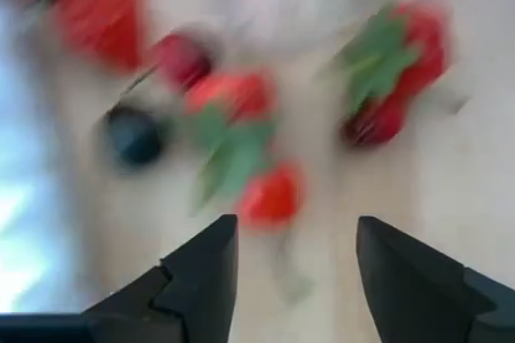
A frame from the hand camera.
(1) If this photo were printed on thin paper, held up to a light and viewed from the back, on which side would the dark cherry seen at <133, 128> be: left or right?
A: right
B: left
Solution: A
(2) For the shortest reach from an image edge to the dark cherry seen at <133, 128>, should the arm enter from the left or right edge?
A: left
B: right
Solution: A
